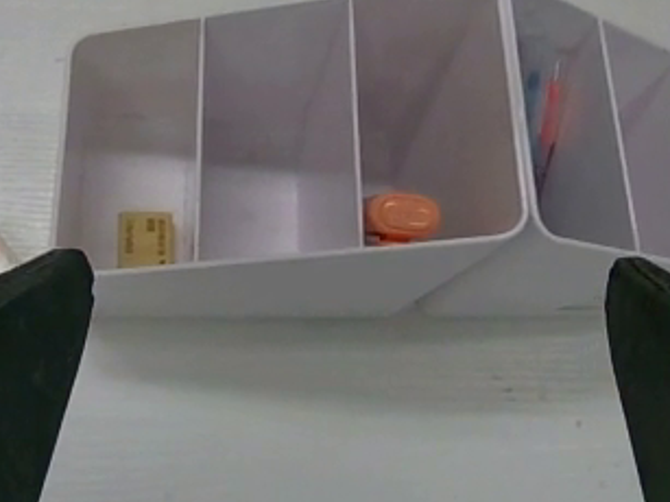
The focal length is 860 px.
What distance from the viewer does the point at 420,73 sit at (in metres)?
0.339

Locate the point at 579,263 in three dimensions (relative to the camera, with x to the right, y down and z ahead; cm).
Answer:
(8.4, 0.4, 29.2)

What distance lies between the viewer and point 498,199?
0.277 metres

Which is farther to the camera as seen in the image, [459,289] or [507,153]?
[459,289]

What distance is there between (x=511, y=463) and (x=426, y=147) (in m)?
0.142

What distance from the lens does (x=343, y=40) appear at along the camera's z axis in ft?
0.972

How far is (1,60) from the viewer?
1.242 ft

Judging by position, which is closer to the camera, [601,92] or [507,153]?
[507,153]

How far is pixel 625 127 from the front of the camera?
37.3 cm

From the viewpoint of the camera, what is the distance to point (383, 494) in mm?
361

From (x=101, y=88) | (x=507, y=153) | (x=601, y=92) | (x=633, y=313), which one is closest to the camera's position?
(x=633, y=313)

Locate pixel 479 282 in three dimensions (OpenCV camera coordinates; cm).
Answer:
(5.3, 1.1, 31.6)

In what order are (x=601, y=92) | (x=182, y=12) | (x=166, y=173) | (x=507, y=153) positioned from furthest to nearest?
(x=182, y=12)
(x=166, y=173)
(x=601, y=92)
(x=507, y=153)

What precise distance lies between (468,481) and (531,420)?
4.0 centimetres

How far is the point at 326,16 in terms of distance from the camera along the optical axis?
301 mm

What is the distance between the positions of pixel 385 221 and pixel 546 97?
105 mm

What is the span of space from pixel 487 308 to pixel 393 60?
0.117m

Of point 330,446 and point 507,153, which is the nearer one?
point 507,153

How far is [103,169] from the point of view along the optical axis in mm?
370

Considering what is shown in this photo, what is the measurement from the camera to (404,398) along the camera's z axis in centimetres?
37.4

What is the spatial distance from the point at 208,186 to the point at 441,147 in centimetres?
10.8

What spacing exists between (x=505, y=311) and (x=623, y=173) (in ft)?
0.344

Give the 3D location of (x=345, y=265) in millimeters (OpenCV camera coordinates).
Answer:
(4, 4, 282)
